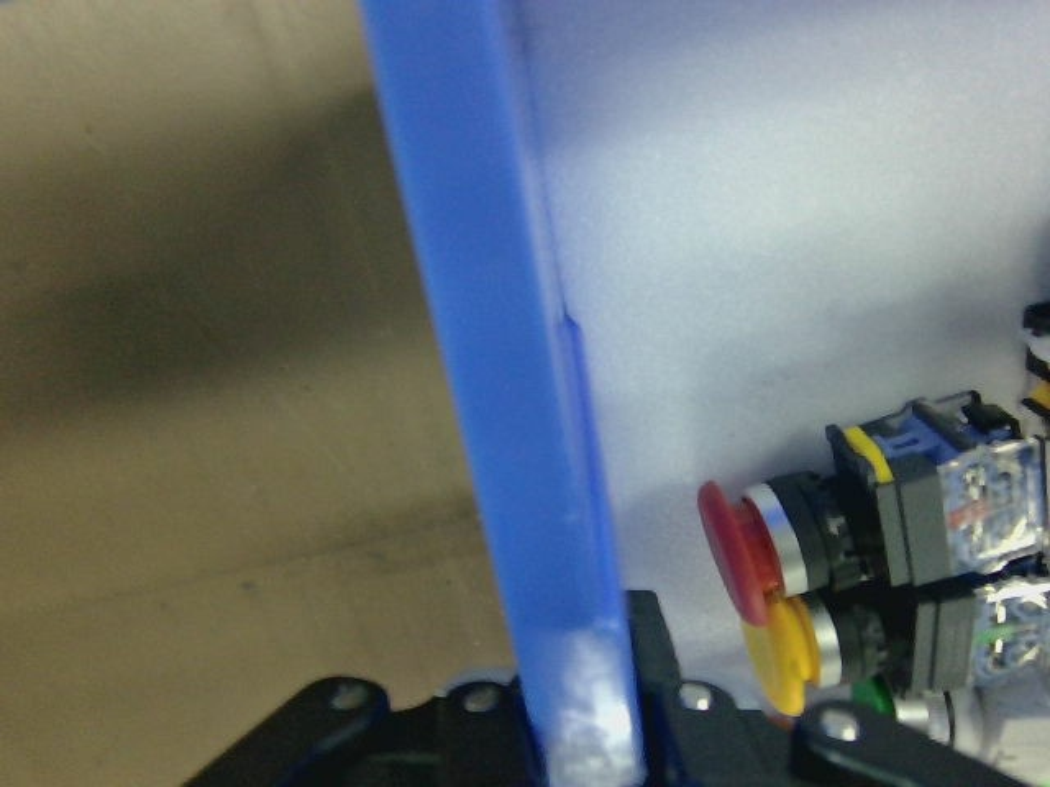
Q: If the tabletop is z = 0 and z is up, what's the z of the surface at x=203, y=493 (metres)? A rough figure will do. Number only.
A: 0.00
